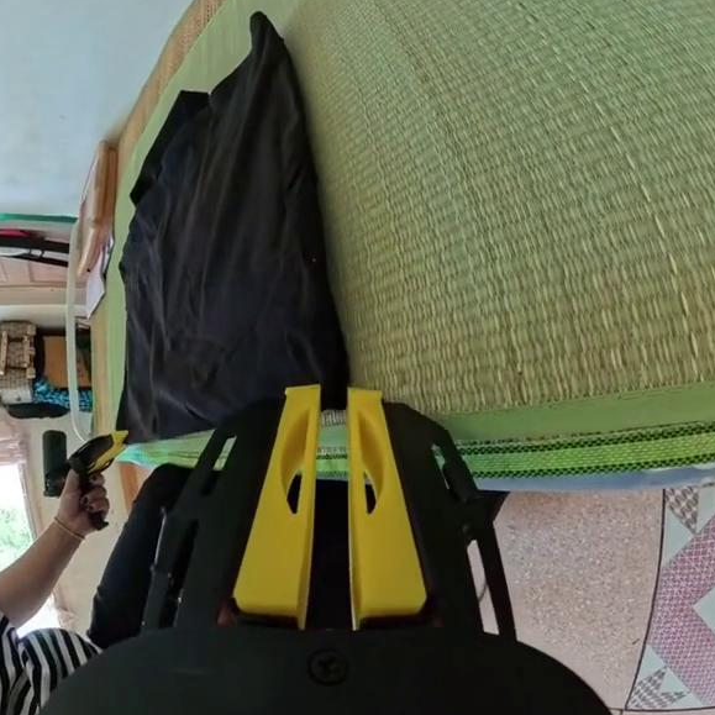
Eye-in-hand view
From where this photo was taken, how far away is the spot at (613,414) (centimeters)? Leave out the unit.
10.7
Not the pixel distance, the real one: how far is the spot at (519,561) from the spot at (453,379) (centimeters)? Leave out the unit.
66.9
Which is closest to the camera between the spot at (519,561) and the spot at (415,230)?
spot at (415,230)
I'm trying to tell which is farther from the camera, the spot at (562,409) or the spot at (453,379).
spot at (453,379)
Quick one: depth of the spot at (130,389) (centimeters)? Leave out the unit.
48.7
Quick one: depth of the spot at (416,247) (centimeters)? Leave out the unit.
17.1
